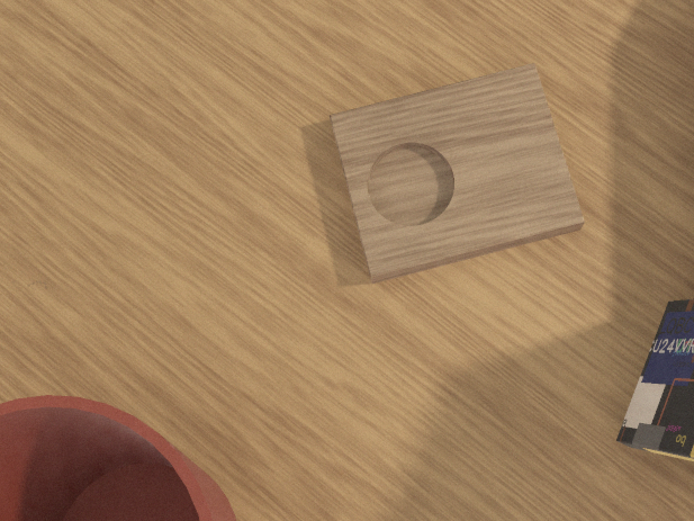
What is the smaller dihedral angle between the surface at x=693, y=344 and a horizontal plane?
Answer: ~71 degrees
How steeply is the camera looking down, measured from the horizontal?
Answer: ~75 degrees
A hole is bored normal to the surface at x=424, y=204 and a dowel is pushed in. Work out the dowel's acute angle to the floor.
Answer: ~90 degrees
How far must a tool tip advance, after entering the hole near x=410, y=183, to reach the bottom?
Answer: ~0.5cm
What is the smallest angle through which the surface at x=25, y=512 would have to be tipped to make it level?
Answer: ~80 degrees
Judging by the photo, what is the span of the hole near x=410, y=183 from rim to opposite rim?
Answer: ~3.1cm
